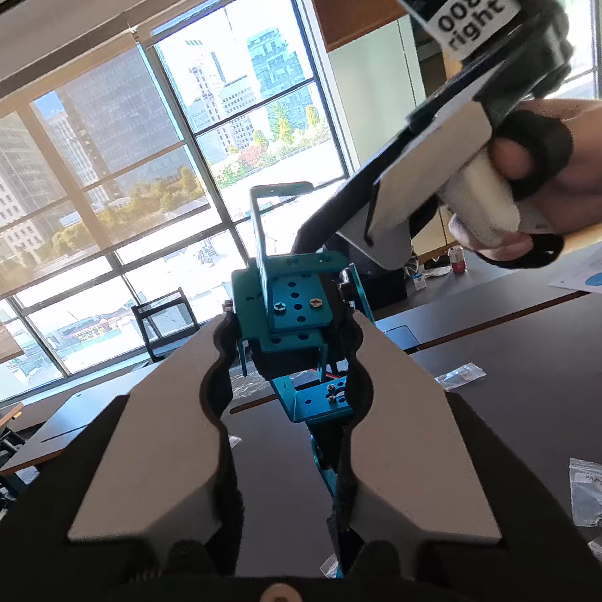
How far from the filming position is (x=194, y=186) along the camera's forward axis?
3.580 m

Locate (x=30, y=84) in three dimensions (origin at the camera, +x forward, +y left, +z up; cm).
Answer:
(321.7, 218.8, 169.9)

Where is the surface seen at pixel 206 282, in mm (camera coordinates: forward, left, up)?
(3885, 976, 150)

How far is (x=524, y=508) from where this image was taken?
63mm

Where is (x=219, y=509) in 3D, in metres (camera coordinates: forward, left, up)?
(0.068, 0.016, -0.041)

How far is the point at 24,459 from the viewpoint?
1.771 meters

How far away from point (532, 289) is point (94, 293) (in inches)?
161.16

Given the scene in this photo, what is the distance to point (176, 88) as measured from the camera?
3.330m

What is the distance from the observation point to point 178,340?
2.790 meters

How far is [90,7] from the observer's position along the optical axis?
9.510 ft

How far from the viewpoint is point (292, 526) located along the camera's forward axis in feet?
1.295

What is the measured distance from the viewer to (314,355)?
0.461ft

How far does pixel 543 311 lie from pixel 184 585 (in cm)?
70.0

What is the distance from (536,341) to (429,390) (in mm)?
555

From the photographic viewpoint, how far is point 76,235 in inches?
144.07
